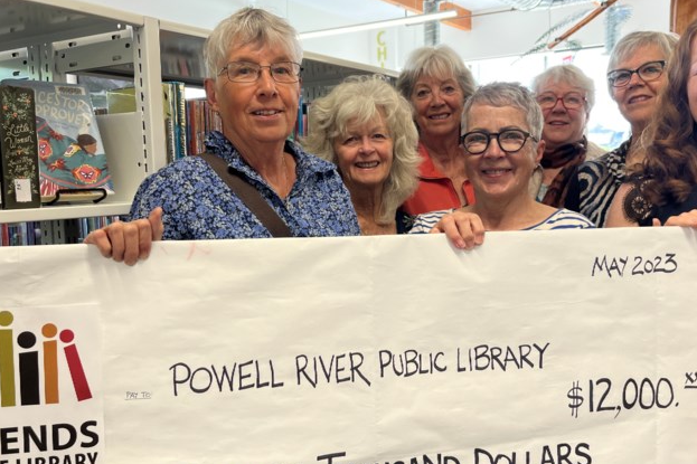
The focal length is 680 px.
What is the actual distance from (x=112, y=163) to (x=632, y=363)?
1428mm

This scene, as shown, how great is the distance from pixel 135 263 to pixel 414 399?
0.56 meters

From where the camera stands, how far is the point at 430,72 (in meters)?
2.33

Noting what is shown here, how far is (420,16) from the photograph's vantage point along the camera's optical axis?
22.7 feet

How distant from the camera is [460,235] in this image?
4.12 feet

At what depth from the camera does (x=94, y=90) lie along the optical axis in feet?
7.56

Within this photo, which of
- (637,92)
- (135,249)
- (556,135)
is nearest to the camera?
(135,249)

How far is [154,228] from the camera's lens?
1.19 metres

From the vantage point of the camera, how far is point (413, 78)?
2388mm

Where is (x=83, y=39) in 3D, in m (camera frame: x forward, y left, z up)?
(1.89, 0.72, 0.52)

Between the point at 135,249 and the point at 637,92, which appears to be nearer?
the point at 135,249

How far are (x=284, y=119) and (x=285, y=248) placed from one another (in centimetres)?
44

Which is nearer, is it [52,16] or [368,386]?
[368,386]

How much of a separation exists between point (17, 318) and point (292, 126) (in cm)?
73

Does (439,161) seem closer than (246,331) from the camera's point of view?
No

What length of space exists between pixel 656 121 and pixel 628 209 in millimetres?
207

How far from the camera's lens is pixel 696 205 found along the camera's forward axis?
138 centimetres

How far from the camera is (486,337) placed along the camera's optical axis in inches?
50.0

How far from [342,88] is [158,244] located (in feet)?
3.54

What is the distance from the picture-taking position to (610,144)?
27.7ft

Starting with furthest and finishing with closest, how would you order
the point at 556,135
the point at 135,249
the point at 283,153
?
the point at 556,135 > the point at 283,153 > the point at 135,249

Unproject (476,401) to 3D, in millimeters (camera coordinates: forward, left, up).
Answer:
(1268, -241, -321)

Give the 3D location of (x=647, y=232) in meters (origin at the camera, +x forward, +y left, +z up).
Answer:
(1.31, -0.58, 0.00)
